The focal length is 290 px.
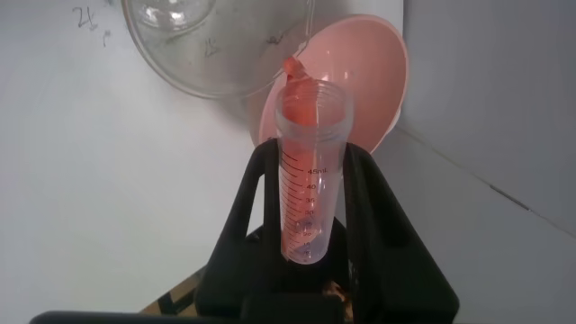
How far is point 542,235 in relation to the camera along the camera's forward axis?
0.325 meters

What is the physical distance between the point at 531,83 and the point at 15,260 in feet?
1.485

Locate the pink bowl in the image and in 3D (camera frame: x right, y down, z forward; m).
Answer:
[364, 81], at (0.075, -0.080, 0.277)

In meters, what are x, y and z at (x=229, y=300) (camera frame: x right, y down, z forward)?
(-0.013, 0.031, 0.067)

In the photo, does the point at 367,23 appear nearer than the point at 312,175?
No

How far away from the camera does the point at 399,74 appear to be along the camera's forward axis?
0.840 feet

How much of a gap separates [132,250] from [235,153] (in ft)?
0.469

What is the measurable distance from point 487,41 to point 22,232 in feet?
1.371

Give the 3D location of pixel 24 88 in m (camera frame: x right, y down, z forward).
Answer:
(-0.158, -0.046, 0.175)

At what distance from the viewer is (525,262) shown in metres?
0.355

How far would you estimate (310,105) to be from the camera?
122 millimetres

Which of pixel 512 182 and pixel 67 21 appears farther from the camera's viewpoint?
pixel 512 182

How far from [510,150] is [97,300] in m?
0.464

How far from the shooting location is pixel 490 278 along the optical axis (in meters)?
0.403

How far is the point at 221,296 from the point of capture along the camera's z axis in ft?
0.221

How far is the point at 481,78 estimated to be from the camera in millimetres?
284

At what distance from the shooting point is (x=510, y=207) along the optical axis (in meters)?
0.344

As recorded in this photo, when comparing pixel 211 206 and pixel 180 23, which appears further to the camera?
pixel 211 206

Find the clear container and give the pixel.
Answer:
[211,49]
